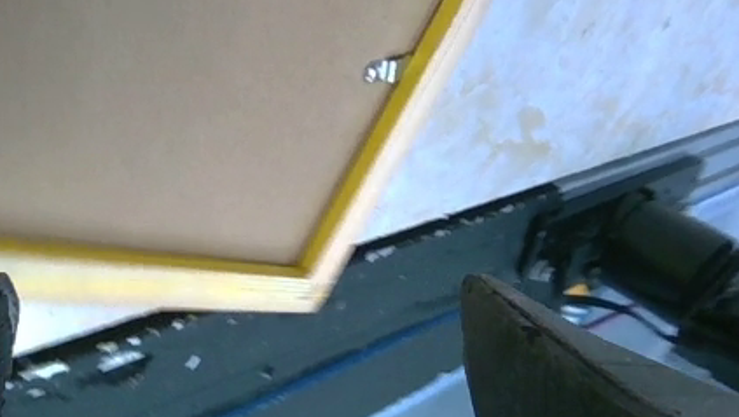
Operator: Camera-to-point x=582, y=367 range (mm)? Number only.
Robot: 103
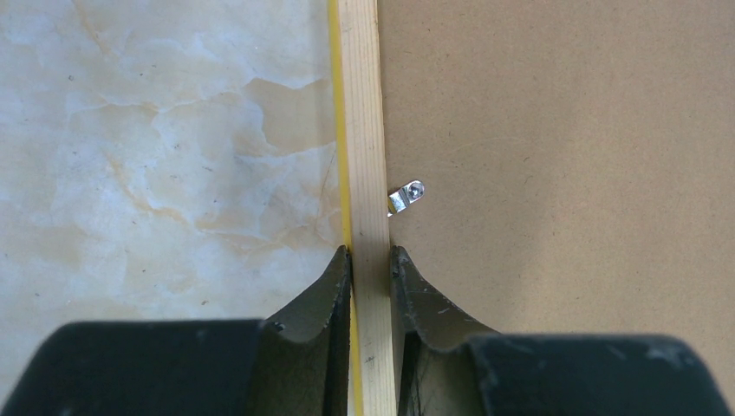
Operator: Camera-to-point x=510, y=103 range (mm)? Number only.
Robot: 165
